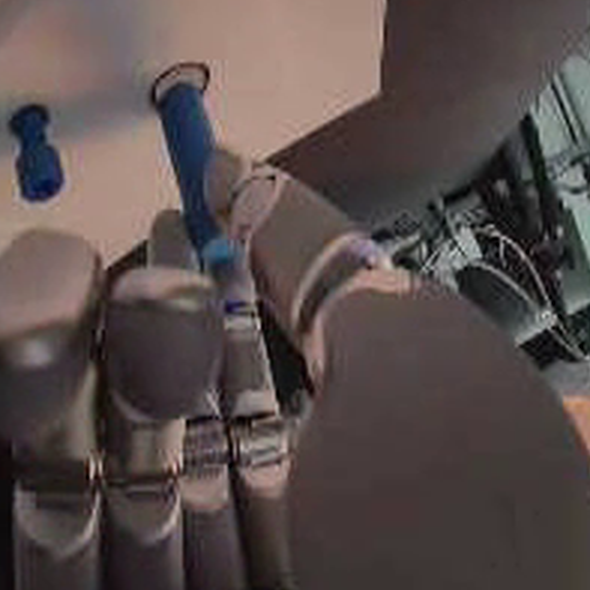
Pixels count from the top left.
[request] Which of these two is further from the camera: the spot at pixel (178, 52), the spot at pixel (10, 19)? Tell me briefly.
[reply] The spot at pixel (178, 52) is the farther one.
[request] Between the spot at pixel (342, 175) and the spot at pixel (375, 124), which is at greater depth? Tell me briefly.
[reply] The spot at pixel (342, 175) is further.
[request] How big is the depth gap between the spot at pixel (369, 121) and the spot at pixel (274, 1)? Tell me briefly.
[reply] Roughly 13.9 cm farther from the camera.
